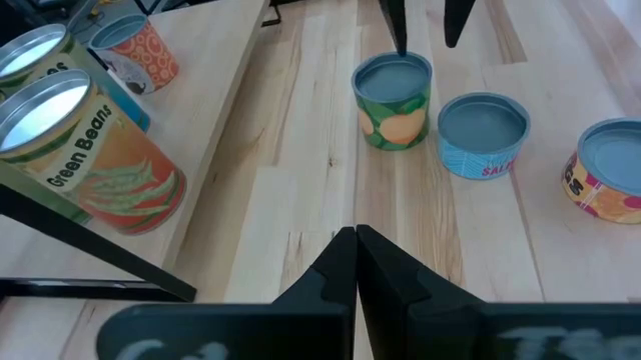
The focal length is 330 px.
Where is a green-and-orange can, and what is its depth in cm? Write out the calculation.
Pixel: (74, 143)
Endpoints: (54, 190), (128, 117)
Size in pixels = sqrt((128 - 54)**2 + (190 - 117)**2) = 104 px
Physical size ~ 6.1 cm
Distance = focal length * physical size / size in pixels = 330 * 6.1 / 104 = 19.4 cm
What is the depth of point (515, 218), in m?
0.23
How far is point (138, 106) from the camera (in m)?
0.32
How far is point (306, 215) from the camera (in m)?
0.27
